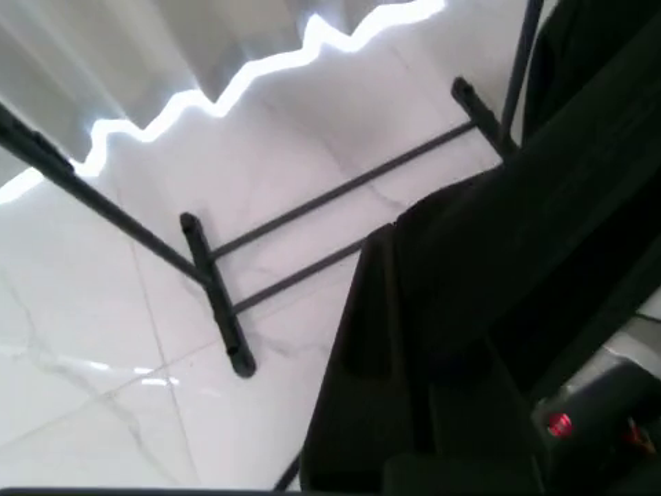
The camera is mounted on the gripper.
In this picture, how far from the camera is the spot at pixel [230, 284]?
97.4 centimetres, roughly.
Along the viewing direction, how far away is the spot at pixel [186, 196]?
Its depth is about 107.5 centimetres.
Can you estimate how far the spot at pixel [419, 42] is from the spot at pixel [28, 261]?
That's roughly 107.0 centimetres.
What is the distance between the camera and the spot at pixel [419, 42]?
I'd estimate 113.9 centimetres.
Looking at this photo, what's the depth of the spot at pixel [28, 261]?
105.7 centimetres or so.
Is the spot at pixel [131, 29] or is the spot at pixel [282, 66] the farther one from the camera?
The spot at pixel [282, 66] sits farther back.
